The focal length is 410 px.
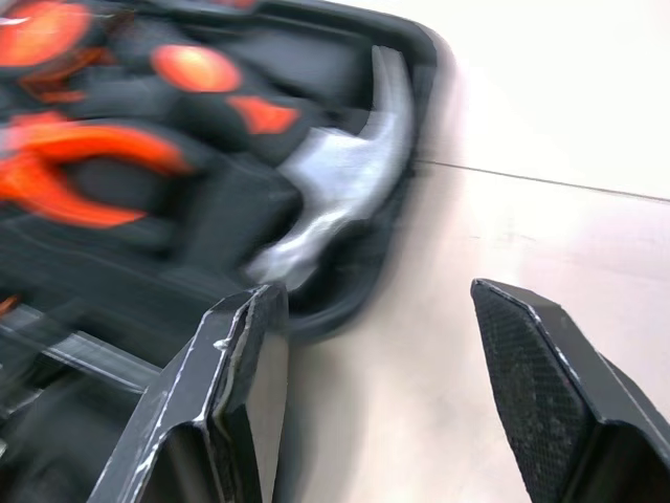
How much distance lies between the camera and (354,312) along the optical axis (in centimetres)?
14.1

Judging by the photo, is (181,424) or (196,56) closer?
(181,424)

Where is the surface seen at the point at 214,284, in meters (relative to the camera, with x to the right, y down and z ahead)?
(-0.042, 0.011, 0.150)

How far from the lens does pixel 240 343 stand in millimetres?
69

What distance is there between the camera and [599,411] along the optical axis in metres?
0.057

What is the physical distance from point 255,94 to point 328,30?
44mm

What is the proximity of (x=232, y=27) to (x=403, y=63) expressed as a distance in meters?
0.076

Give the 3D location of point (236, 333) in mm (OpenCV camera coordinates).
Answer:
(-16, 14, 70)

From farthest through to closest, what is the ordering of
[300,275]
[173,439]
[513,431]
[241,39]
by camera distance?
1. [241,39]
2. [300,275]
3. [513,431]
4. [173,439]

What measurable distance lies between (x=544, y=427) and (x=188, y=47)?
17.8cm

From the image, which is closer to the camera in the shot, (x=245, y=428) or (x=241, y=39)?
(x=245, y=428)

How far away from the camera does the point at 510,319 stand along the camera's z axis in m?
0.080

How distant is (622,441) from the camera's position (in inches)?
2.21

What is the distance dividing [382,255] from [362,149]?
0.040 metres

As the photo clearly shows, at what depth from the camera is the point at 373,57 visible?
168mm

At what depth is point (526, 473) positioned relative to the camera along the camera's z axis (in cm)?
7.4

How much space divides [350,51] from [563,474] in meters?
0.159

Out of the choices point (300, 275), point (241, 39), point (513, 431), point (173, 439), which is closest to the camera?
point (173, 439)

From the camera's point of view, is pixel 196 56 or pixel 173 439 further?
pixel 196 56

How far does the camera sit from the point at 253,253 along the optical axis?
0.148 m

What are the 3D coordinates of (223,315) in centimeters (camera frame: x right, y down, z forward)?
(-1.9, 1.1, 7.4)

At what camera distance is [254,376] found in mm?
66

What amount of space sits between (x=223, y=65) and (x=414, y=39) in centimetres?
7.6
